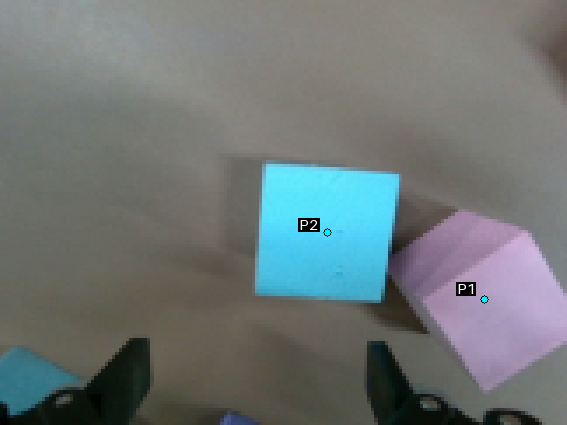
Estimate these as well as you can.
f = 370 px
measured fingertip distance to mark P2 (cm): 6
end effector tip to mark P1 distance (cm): 11
